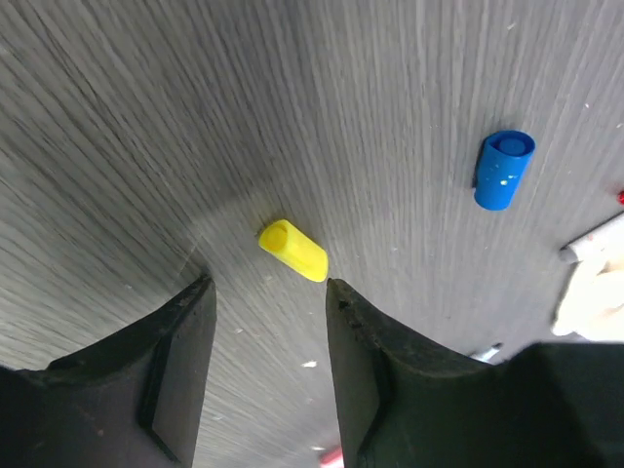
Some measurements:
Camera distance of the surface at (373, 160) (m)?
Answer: 0.143 metres.
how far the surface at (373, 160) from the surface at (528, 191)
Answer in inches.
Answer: 4.6 inches.
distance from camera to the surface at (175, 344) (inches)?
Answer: 3.8 inches.
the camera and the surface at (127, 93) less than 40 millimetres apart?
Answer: No.
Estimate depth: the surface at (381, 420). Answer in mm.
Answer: 77 millimetres.
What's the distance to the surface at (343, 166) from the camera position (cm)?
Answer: 13.8 centimetres.
